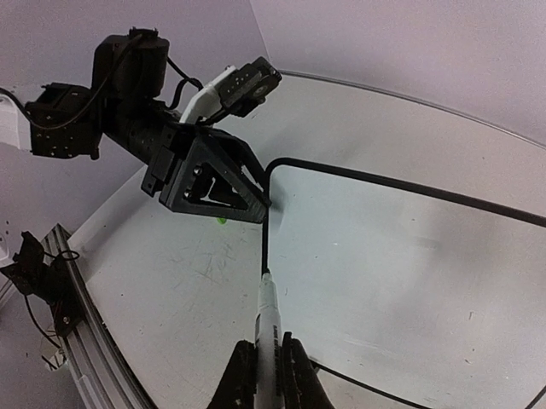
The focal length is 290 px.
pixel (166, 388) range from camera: 32.1 centimetres
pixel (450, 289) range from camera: 18.5 centimetres
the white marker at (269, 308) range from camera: 11.1 centimetres
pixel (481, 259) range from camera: 16.5 centimetres
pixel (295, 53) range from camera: 74.0 centimetres
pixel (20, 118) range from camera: 21.1 centimetres
